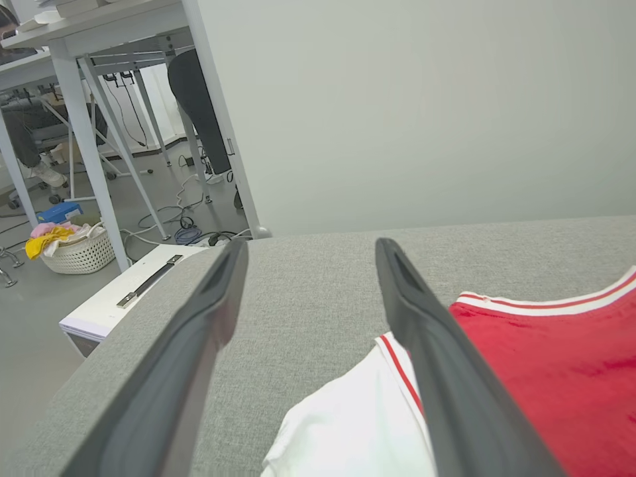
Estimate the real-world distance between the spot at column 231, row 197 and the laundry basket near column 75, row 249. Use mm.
748
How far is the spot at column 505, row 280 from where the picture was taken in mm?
307
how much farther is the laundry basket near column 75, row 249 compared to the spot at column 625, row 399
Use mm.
918
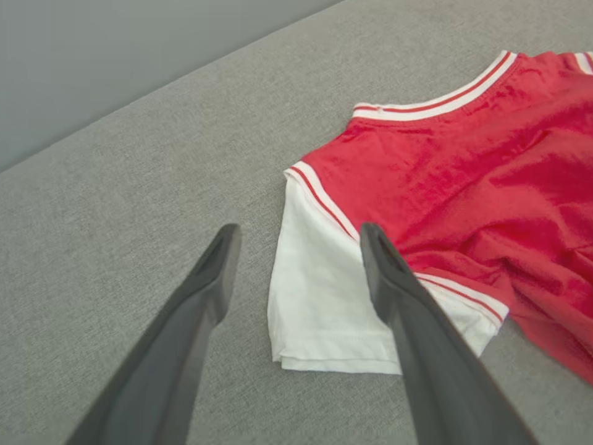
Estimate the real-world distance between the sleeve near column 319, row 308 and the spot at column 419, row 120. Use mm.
169
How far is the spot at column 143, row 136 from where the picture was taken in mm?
250
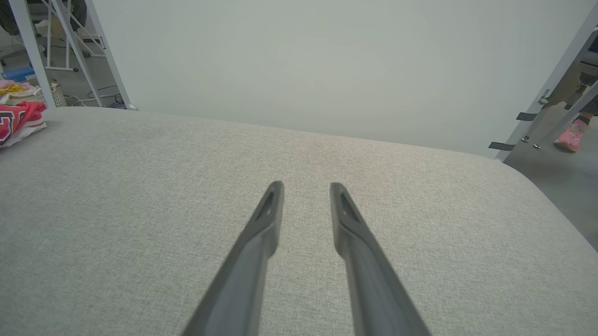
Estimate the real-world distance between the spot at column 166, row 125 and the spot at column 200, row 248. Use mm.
303
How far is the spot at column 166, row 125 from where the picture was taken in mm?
436
